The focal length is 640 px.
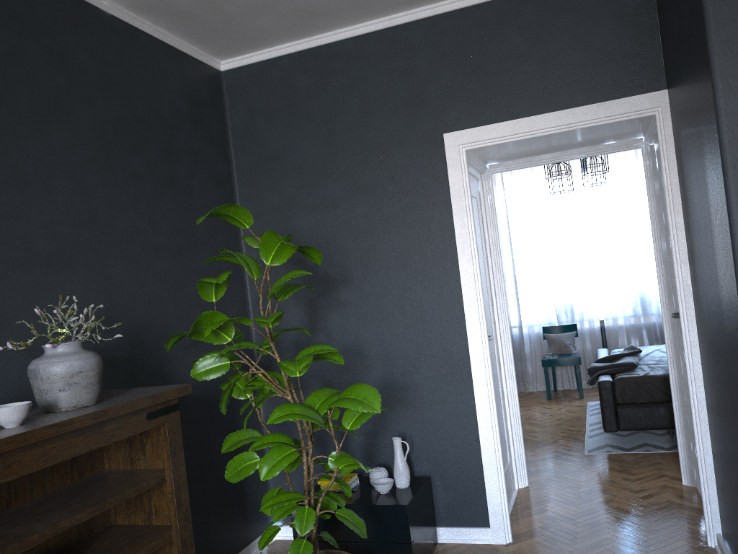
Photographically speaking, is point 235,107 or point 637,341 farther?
point 637,341

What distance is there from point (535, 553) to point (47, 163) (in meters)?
2.98

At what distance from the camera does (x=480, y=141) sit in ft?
11.4

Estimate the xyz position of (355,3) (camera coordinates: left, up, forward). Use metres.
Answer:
(0.07, 1.52, 3.43)

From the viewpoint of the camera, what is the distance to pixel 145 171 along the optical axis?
10.6 feet

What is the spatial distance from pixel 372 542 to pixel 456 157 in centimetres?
207

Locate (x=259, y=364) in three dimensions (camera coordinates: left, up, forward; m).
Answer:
(0.69, -0.49, 4.01)

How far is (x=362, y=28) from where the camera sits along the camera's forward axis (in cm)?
370

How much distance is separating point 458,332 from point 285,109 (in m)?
1.70

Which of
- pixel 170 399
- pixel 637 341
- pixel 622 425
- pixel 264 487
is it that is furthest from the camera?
pixel 637 341

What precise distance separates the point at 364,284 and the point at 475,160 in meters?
1.07

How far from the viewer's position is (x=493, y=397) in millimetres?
3516

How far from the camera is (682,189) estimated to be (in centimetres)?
305

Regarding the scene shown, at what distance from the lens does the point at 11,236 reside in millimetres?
2436

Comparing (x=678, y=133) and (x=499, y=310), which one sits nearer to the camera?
(x=678, y=133)

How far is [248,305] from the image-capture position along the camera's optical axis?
4013 millimetres

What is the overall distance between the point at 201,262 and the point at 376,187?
1.09 metres

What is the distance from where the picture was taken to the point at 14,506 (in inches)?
89.2

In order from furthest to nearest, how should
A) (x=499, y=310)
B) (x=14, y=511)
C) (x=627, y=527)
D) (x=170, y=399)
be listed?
(x=499, y=310) → (x=627, y=527) → (x=170, y=399) → (x=14, y=511)

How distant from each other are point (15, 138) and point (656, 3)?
300cm

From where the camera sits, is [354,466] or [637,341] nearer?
[354,466]

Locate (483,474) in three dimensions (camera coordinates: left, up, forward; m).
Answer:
(-0.64, -1.04, 3.56)

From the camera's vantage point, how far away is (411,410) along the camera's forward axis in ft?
12.1
